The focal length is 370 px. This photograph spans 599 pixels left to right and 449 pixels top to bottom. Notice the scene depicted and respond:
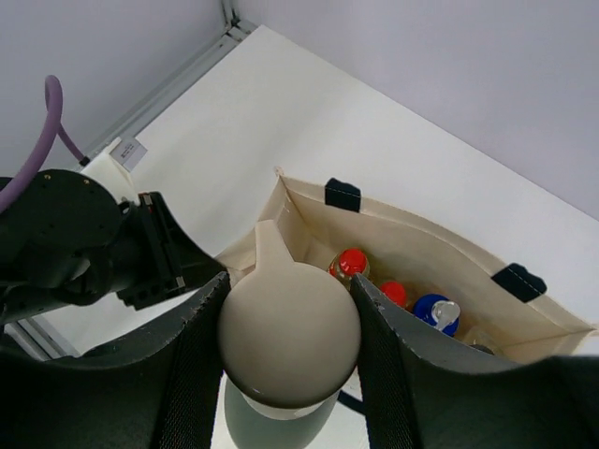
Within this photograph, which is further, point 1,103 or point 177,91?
point 177,91

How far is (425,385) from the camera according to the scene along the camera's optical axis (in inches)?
2.62

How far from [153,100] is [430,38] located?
0.545 meters

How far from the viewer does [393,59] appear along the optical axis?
655mm

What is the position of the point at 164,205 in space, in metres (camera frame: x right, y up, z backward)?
(-0.126, 0.021, -0.341)

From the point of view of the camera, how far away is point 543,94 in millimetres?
523

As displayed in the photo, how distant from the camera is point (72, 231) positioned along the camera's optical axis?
0.711 feet

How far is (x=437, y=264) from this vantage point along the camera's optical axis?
1.327 feet

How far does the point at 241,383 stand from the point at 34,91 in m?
0.710

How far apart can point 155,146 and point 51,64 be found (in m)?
0.205

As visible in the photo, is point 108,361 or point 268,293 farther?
point 268,293

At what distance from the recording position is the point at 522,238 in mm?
619

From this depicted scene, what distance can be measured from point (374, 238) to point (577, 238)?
432mm

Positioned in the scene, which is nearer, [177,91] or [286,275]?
[286,275]

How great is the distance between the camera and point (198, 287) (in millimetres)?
353

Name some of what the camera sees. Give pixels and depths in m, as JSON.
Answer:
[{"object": "blue cap", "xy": [426, 307], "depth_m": 0.438}]

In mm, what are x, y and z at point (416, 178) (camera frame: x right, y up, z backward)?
(213, 90, -663)

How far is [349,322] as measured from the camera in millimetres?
118
